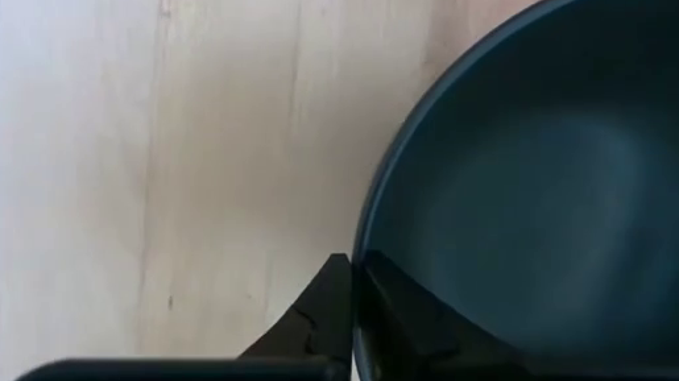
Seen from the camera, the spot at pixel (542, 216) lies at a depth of 141 mm.
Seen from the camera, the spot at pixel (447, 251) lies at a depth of 135 mm.
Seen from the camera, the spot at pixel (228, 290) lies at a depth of 161 mm.
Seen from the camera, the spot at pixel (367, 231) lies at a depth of 98 mm.
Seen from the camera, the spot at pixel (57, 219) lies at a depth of 138 mm.
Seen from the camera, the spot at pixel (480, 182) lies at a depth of 134 mm.
